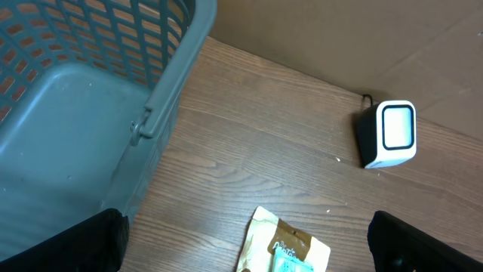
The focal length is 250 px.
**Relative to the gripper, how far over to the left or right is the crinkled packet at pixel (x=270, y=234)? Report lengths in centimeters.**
Around 4.7 centimeters to the right.

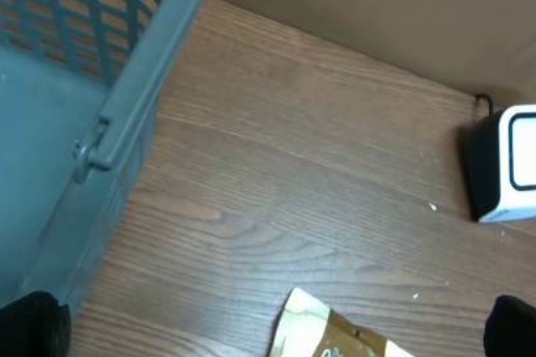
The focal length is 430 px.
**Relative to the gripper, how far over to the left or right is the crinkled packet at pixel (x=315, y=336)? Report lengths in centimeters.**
Around 4.7 centimeters to the right.

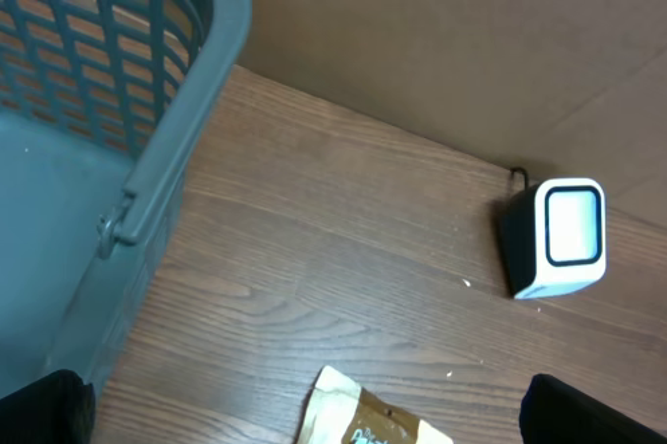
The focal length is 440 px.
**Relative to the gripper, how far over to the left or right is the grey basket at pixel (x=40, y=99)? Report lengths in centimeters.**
Around 22.9 centimeters to the left.

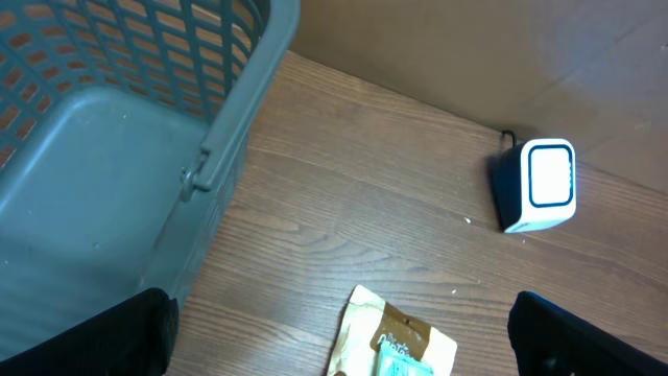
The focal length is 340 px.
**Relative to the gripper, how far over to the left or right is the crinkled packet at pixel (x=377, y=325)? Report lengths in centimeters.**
Around 5.1 centimeters to the right.

